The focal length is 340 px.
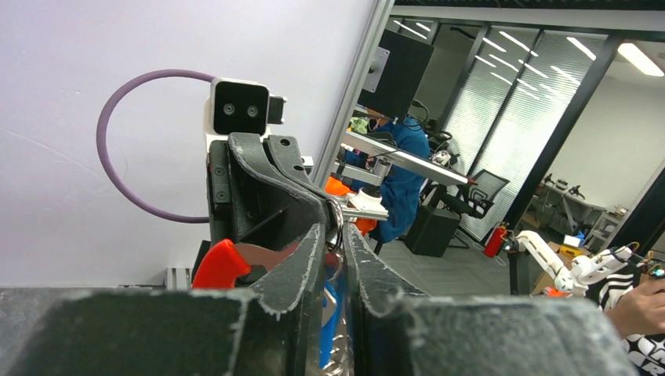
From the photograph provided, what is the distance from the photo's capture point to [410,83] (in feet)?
3.00

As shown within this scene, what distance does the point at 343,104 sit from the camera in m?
0.78

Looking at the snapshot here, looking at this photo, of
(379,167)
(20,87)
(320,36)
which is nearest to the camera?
(20,87)

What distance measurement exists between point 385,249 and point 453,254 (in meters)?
0.92

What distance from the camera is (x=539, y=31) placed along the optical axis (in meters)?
4.01

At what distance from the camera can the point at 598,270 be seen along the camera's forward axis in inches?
29.07

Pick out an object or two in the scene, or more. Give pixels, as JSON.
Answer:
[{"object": "keyring", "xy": [340, 223]}, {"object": "keys", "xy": [327, 313]}]

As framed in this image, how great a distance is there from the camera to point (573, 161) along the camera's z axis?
13.697 feet

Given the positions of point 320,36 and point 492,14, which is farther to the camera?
point 492,14

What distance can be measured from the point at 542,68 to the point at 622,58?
87.3 cm

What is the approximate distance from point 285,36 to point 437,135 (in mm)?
4102

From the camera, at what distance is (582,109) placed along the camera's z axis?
11.707 feet

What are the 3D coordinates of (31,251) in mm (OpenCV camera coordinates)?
(-584, 121, 639)

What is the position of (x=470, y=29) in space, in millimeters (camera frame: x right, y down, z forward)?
(1831, -2200, 4634)

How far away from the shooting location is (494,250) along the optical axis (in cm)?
386.6

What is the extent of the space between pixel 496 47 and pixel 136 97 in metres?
4.75

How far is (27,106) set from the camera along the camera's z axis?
0.55 metres

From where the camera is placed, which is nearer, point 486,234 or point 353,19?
point 353,19
